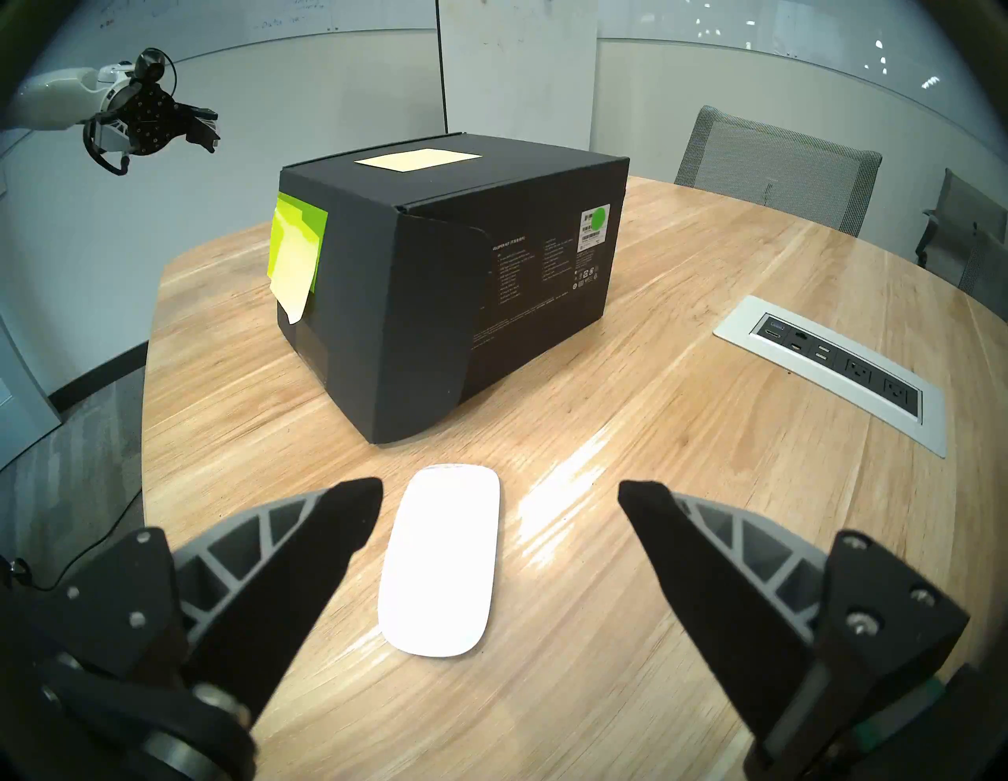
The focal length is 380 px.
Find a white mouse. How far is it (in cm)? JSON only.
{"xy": [444, 560], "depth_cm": 19.3}
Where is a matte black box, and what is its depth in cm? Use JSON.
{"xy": [438, 284], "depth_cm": 21.6}
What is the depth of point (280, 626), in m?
0.07
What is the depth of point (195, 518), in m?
0.22
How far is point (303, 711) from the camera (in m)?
0.15
